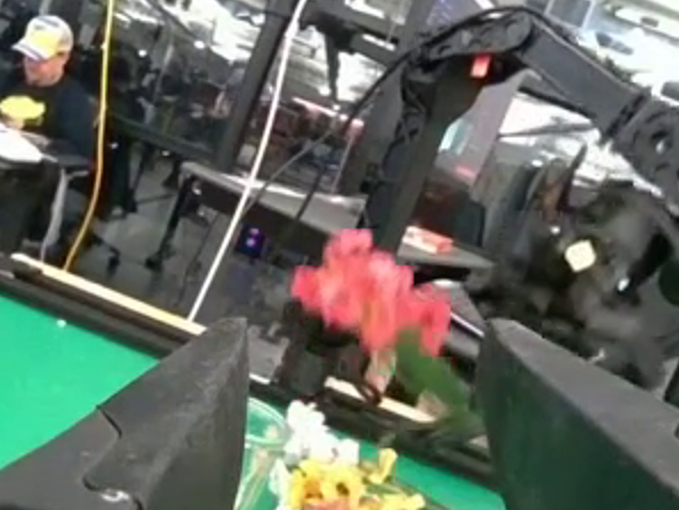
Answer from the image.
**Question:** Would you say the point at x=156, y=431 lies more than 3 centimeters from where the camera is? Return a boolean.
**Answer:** true

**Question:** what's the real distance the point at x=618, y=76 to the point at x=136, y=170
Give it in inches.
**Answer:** approximately 121.9 inches

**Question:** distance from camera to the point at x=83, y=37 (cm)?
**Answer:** approximately 334.9 centimeters

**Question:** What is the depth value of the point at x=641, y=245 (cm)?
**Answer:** approximately 53.7 centimeters

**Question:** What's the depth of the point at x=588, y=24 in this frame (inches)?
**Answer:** approximately 141.8 inches

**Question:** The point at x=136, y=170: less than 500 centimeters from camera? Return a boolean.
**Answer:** true

